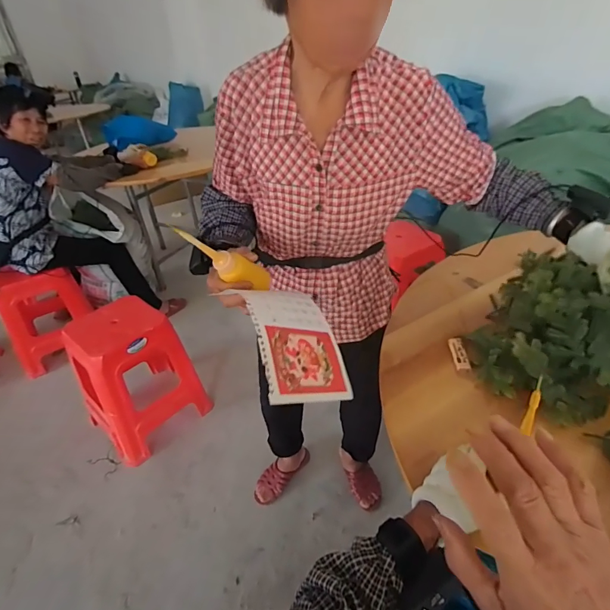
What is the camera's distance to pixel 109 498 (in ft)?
4.274

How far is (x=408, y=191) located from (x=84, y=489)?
136.7 cm

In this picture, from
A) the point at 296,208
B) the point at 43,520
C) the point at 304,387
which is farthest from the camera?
the point at 43,520

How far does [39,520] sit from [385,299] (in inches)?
50.26

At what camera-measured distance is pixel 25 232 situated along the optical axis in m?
1.640

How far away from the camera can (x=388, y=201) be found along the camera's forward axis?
701 millimetres

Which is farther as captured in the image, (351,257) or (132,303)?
(132,303)

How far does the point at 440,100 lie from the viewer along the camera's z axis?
0.629 meters

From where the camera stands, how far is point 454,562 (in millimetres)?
247

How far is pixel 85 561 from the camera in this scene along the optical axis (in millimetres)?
1157

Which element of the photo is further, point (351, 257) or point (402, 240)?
point (402, 240)

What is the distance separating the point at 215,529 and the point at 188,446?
1.128 feet

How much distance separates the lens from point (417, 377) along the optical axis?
0.663 m

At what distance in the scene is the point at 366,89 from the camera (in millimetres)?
585

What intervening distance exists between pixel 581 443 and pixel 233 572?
991 millimetres

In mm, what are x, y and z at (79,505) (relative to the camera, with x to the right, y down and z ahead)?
(-722, 642, 1271)

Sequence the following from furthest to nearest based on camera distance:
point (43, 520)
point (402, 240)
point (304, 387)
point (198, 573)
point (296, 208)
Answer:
point (402, 240) → point (43, 520) → point (198, 573) → point (296, 208) → point (304, 387)

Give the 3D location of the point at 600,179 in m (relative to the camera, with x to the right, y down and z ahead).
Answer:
(1.026, -0.438, 1.379)

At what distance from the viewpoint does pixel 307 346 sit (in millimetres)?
524

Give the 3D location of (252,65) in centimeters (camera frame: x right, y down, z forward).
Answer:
(-8.3, -37.5, 62.2)

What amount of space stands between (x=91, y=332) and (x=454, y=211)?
1.553 m

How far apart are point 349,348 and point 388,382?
578mm

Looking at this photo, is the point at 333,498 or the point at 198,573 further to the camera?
the point at 333,498
